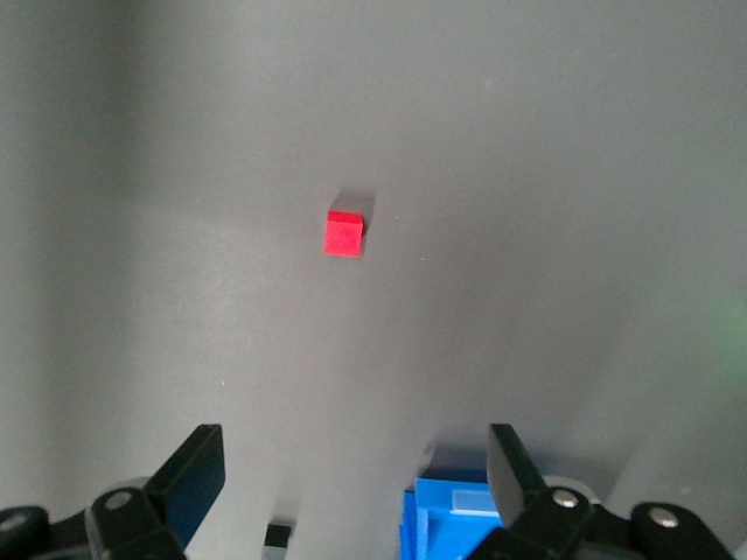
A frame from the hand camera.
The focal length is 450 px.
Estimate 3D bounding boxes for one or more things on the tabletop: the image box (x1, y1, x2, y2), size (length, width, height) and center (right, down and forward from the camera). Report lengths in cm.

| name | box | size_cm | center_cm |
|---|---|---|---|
| red cube | [323, 210, 363, 258] | [4.1, 3.6, 2.9] | [-3.1, -4.9, 47.1] |

